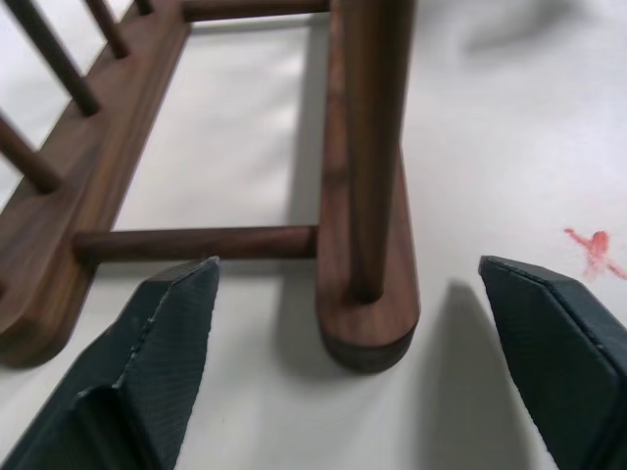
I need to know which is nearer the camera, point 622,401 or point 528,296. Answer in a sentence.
That's point 622,401.
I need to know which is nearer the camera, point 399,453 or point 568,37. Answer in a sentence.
That's point 399,453.
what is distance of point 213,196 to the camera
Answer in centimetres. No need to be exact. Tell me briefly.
Estimated at 13 centimeters.
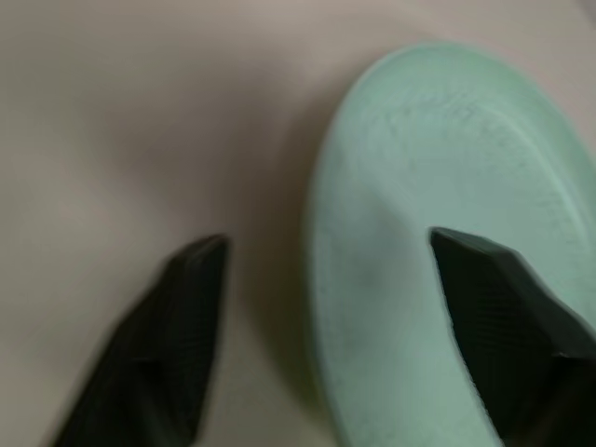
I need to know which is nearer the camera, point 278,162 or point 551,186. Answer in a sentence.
That's point 278,162.
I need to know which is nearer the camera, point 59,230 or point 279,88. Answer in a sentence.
That's point 59,230.
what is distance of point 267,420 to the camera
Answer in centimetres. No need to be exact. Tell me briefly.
Estimated at 9 centimeters.
